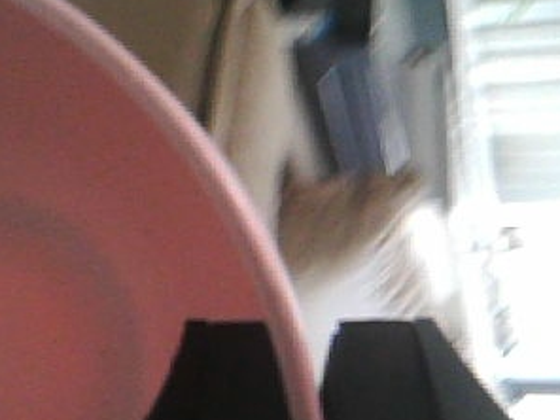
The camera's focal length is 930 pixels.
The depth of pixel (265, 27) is 164.6 centimetres.
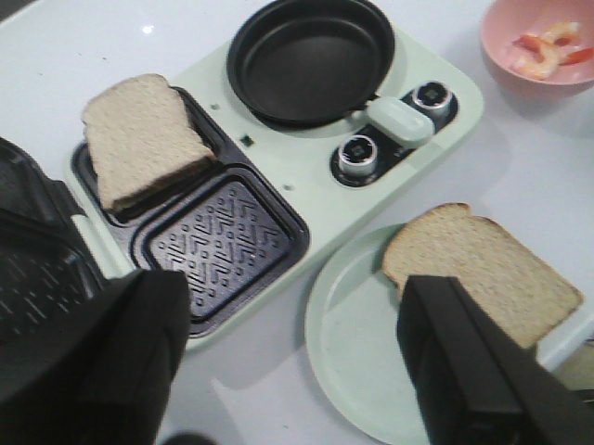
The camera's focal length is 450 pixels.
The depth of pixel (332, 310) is 40.5 centimetres.
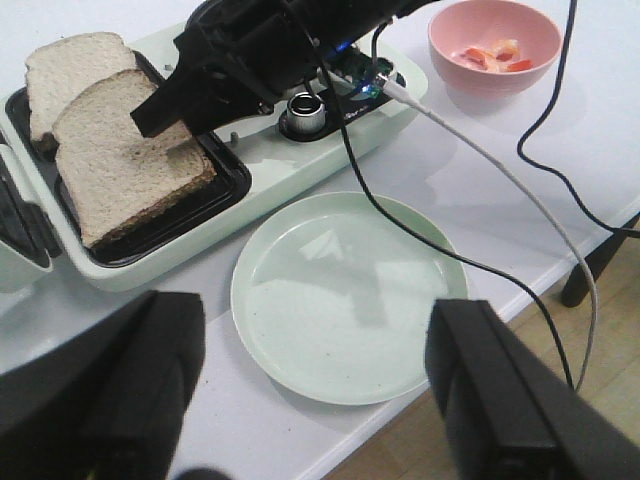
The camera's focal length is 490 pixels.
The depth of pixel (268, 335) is 37.6 centimetres.
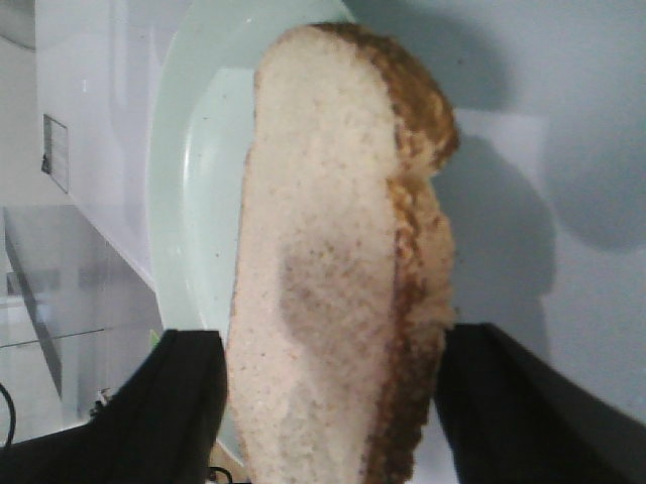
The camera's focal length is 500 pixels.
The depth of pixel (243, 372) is 17.5 centimetres.
